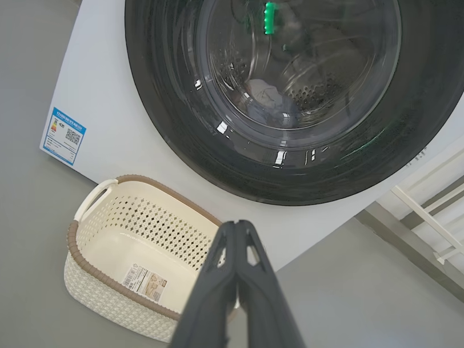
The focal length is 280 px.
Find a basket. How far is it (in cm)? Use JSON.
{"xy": [142, 232], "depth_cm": 58.8}
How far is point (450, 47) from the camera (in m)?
0.348
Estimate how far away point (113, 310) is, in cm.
39.8
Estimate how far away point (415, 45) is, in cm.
36.8
